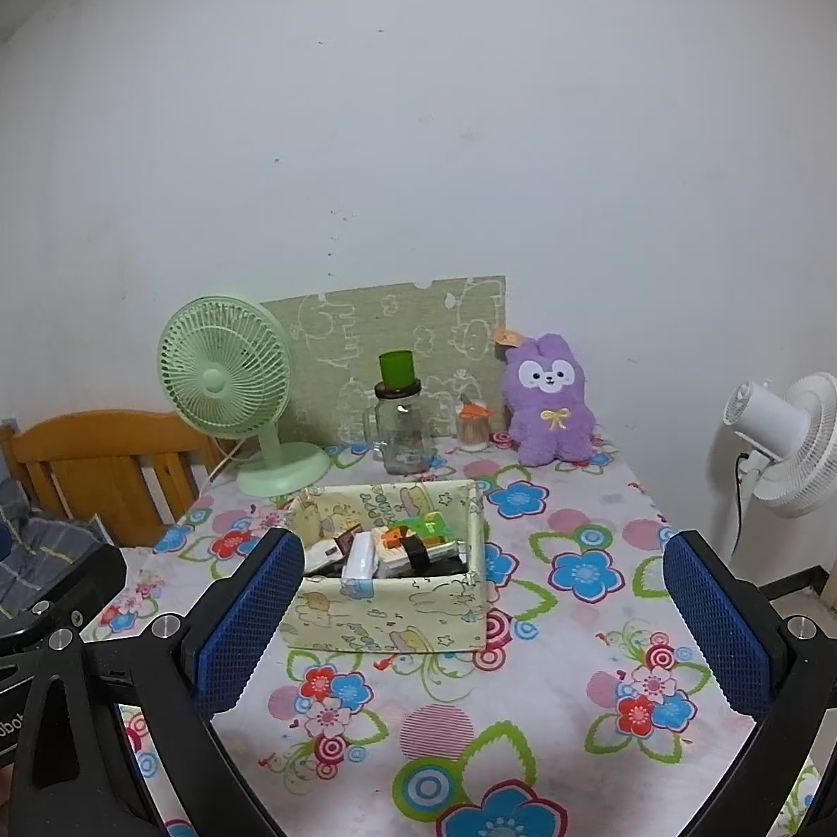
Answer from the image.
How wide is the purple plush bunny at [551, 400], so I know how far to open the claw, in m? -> 0.122 m, roughly.
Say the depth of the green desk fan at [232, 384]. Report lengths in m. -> 0.517 m, roughly.
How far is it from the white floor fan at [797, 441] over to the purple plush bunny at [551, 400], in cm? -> Estimated: 47.0 cm.
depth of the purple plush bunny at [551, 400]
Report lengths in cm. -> I'd say 66.7 cm.
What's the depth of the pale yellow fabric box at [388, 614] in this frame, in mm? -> Its depth is about 323 mm.
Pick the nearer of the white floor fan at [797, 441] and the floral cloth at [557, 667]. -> Pretty sure it's the floral cloth.
